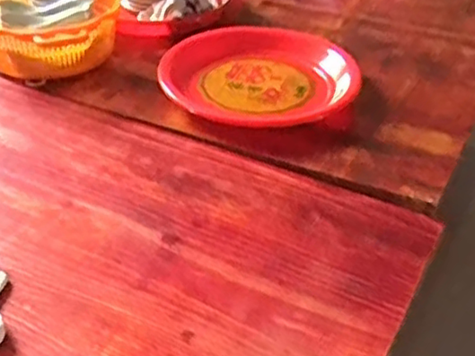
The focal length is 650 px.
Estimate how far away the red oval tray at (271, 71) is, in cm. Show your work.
Opposite edges: (157, 76), (361, 76)
Real span ≈ 27.1 cm
Span in pixels = 361 - 157 = 204 px
Distance from the camera = focal length × real span / span in pixels = 650 × 27.1 / 204 = 86.3 cm
